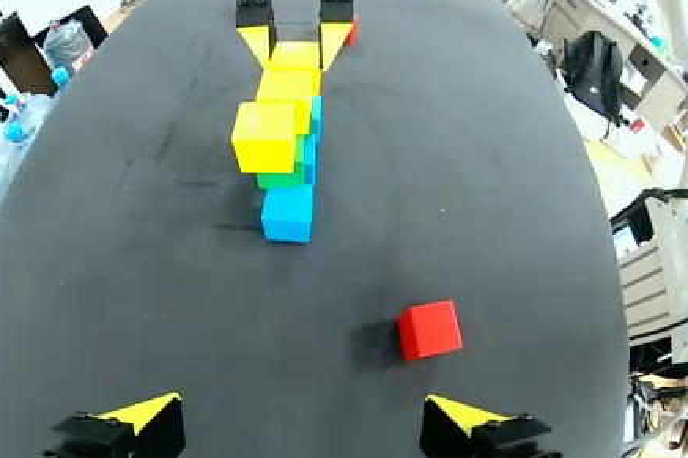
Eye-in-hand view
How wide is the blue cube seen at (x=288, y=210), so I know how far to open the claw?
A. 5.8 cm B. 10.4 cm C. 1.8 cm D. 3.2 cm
D. 3.2 cm
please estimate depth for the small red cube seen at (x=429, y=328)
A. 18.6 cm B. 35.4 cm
A. 18.6 cm
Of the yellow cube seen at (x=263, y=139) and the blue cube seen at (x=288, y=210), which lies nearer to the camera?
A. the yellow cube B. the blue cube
A. the yellow cube
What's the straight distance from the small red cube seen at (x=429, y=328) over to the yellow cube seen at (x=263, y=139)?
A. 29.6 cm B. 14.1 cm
B. 14.1 cm
